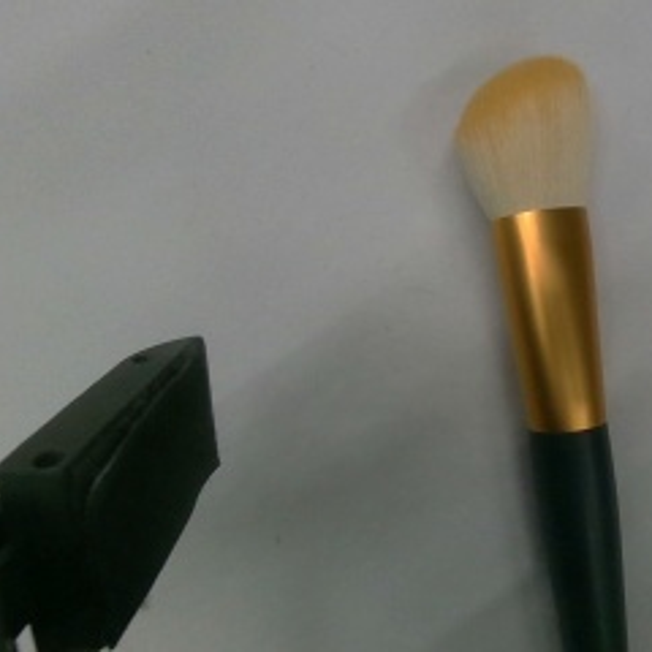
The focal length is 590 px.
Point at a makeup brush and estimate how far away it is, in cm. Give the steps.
Pixel: (525, 123)
Opposite edges: (519, 64), (555, 601)
Apparent size = sqrt((555 - 519)^2 + (601 - 64)^2) = 538 px
Real size: about 11.4 cm
Distance = focal length * real size / apparent size = 590 * 11.4 / 538 = 12.5 cm
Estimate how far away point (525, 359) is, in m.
0.124
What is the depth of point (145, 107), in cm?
13.4
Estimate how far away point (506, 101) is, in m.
0.118
